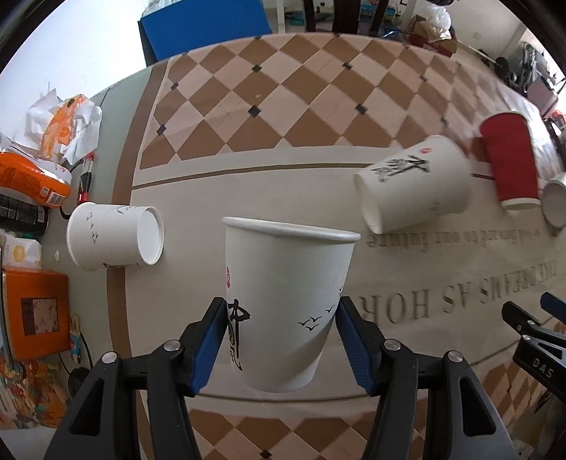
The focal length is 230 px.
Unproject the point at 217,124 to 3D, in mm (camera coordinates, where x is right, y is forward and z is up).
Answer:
(-75, 235, 122)

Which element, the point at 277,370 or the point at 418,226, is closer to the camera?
the point at 277,370

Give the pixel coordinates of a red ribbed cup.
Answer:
(510, 163)

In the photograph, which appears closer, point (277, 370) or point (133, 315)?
point (277, 370)

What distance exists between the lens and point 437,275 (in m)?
0.188

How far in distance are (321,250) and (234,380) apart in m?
0.183

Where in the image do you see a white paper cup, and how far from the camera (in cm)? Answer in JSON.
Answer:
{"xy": [285, 298], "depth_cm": 8.2}

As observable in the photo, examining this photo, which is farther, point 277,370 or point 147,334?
point 147,334

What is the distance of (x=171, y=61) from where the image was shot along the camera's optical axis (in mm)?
273

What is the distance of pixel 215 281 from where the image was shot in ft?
0.665

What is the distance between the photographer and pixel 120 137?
9.84 inches

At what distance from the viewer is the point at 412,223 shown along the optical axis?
16.8 centimetres

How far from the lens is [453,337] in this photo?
6.80 inches

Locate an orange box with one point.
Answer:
(35, 311)

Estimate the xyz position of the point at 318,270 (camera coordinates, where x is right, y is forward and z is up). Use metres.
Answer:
(0.013, 0.081, -0.015)

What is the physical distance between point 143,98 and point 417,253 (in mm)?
423

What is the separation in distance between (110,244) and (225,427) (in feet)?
0.727

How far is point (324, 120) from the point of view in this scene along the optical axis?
0.745ft

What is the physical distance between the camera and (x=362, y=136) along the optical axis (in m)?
0.221

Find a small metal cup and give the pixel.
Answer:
(558, 203)

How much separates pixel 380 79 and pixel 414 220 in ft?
0.694
